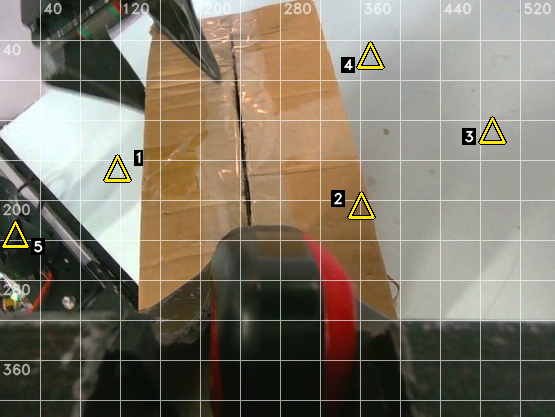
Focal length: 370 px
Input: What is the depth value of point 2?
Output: 20.7 centimetres.
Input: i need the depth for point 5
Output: 37.0 centimetres.
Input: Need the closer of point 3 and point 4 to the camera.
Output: Point 3.
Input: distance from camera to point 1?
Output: 50.3 centimetres.
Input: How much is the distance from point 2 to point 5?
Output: 35.6 centimetres.
